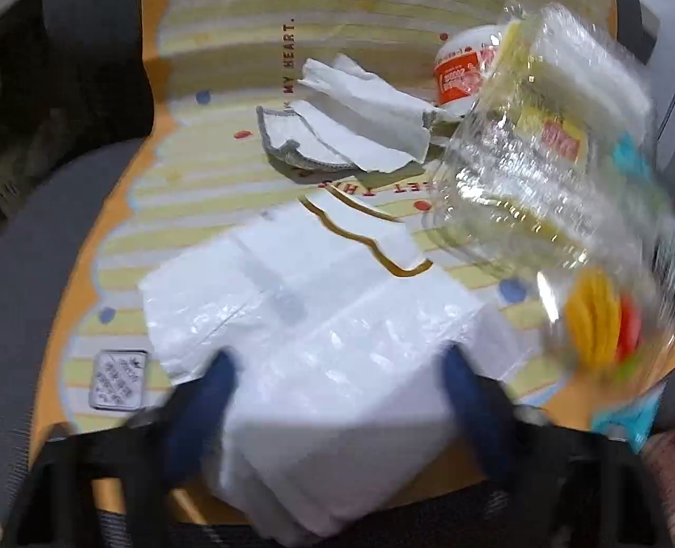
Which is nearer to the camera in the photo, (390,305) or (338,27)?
(390,305)

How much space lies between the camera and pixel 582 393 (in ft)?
0.351

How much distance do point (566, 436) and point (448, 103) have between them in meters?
0.273

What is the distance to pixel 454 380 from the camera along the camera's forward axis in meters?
0.103

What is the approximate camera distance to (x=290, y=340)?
126 mm

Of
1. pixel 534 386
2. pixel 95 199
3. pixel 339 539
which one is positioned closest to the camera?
pixel 339 539

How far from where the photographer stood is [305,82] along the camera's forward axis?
250mm

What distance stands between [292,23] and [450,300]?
0.892 feet

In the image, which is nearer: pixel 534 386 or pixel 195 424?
pixel 195 424

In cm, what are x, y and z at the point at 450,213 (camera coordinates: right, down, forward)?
(5.4, -2.9, 14.9)

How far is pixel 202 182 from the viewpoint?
0.673ft

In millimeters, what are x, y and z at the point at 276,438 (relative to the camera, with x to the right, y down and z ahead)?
(-21, 57, 102)

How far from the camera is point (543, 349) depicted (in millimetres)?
122

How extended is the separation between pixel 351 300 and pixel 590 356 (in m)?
0.105

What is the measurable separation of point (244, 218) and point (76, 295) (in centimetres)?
10.9

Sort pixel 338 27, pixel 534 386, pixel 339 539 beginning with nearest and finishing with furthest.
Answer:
pixel 339 539 → pixel 534 386 → pixel 338 27

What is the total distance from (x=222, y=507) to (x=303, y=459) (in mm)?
35

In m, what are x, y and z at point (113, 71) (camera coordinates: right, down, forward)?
(-0.230, -0.207, 0.227)

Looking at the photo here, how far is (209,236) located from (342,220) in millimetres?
73

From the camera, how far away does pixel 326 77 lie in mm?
241

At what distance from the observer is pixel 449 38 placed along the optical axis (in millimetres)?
249

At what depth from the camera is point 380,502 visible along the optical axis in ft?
0.295

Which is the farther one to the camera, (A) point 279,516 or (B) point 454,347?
(B) point 454,347
